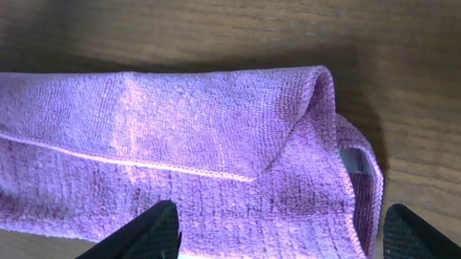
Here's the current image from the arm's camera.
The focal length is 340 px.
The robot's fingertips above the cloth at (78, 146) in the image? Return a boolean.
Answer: False
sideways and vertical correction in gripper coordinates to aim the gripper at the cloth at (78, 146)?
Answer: 0.125 metres left, 0.038 metres down
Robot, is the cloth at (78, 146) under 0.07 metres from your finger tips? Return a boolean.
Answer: False
